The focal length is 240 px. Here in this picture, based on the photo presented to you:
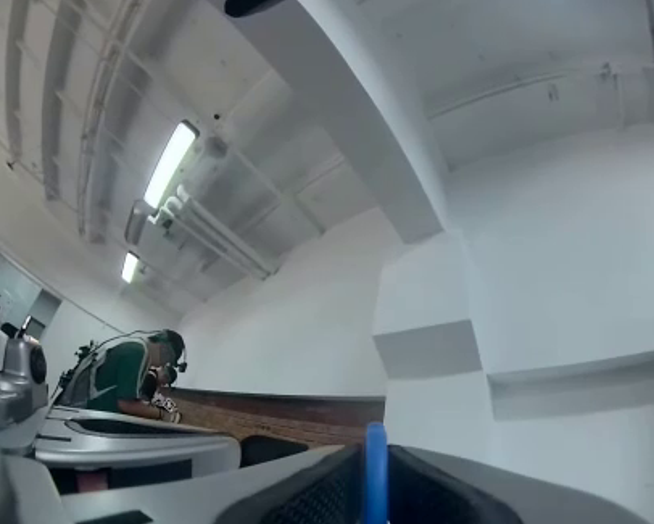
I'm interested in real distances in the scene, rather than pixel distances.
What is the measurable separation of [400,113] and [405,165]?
368 mm

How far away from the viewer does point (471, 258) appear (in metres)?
1.020

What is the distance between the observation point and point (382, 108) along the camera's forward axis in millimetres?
873

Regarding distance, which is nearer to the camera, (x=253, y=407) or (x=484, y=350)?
(x=484, y=350)

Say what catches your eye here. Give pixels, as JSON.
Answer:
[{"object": "scissors", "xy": [372, 507]}]

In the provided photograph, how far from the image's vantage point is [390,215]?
1123 mm

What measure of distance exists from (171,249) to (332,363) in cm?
344.3

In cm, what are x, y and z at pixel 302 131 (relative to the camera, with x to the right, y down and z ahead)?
(-24.0, -112.6, 211.3)

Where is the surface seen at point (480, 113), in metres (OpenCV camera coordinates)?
(0.992, -1.106, 1.437)

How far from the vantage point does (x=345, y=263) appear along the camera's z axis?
6.267 feet

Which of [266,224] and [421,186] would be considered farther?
[266,224]

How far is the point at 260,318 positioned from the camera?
7.608ft

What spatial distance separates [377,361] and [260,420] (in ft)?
3.771

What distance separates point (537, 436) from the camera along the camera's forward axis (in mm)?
498

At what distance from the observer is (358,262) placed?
1.806 meters

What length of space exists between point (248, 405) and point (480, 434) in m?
1.828

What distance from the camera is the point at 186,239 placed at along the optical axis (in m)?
3.086

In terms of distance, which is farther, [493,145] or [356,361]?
[493,145]
